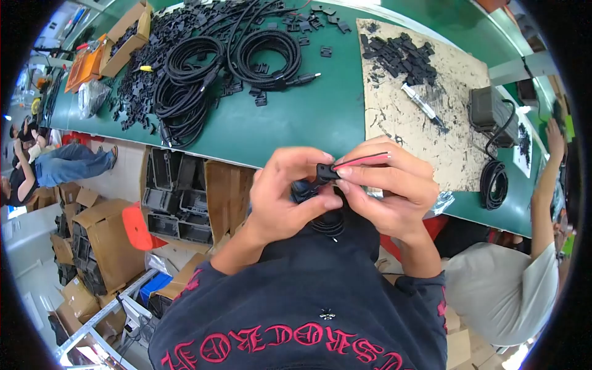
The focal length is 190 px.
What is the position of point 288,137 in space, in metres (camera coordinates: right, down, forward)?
(-0.005, -0.085, 0.333)

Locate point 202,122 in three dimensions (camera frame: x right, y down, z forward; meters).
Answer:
(-0.178, -0.126, 0.337)

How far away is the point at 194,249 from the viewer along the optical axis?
134.9cm

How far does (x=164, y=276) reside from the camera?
1449 millimetres

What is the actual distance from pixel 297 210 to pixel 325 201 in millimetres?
35

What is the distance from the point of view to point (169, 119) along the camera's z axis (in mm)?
341

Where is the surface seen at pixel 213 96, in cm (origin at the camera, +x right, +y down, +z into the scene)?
(-15.6, -17.8, 33.0)

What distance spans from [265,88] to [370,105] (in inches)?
7.68

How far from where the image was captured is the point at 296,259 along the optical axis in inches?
15.09

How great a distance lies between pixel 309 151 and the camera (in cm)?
16.0

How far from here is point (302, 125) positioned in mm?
327

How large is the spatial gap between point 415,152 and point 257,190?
0.31 metres

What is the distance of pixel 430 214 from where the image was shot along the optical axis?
327mm

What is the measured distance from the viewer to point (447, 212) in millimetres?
321

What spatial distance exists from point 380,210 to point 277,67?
0.31 metres

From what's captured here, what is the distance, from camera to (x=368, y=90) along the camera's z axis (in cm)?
30.2
